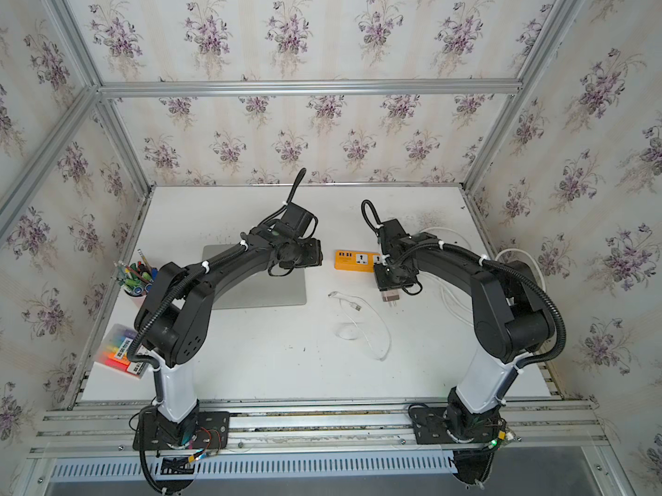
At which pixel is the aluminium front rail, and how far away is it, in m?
(258, 427), 0.754 m
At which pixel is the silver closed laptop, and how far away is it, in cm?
(289, 290), 95.7 cm
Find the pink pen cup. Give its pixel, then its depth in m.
(136, 279), 0.868 m
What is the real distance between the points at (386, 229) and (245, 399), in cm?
51.4
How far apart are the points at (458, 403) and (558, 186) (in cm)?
61.0
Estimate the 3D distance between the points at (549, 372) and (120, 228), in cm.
126.8
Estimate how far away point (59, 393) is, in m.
0.808
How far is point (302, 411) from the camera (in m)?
0.772
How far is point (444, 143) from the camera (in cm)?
115.1
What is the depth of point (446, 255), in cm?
61.4
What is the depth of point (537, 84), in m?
0.936
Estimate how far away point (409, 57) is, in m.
0.939
